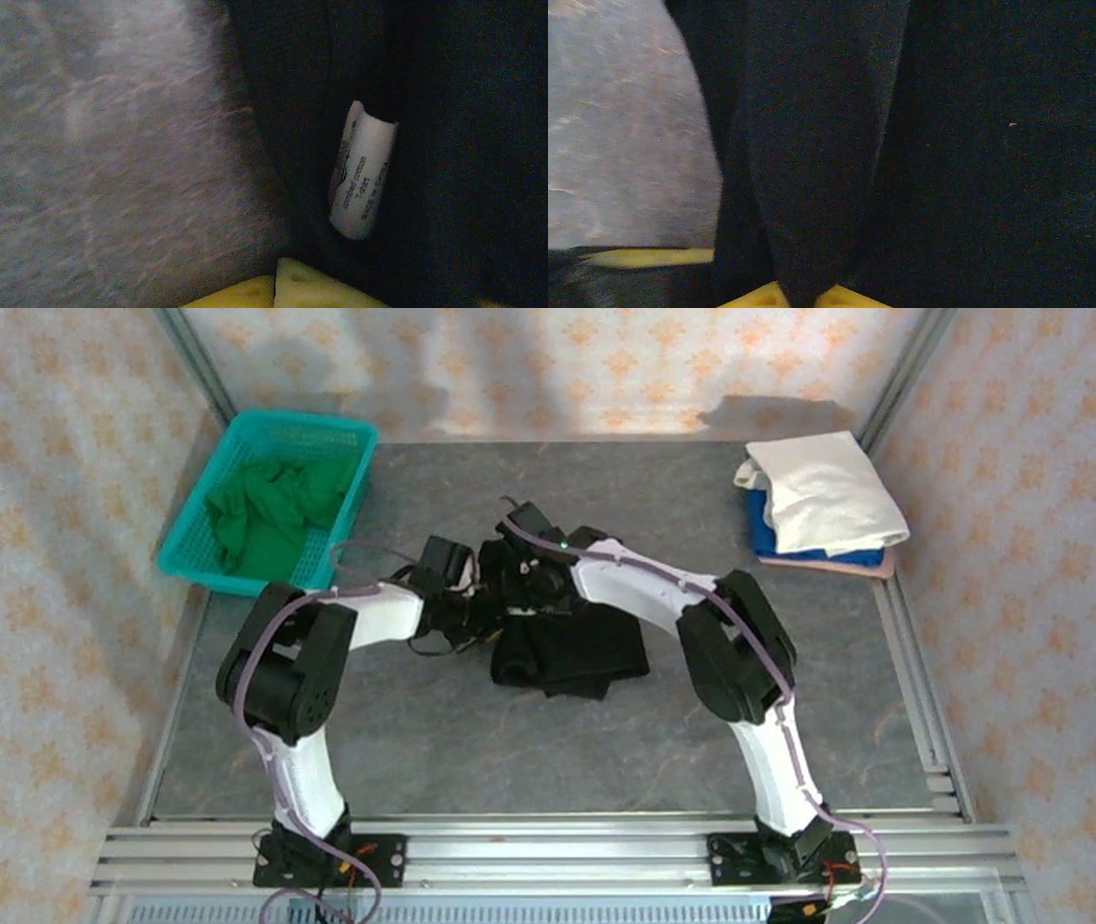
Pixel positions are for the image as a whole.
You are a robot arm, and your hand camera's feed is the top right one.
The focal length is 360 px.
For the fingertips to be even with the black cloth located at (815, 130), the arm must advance 2.0 centimetres.
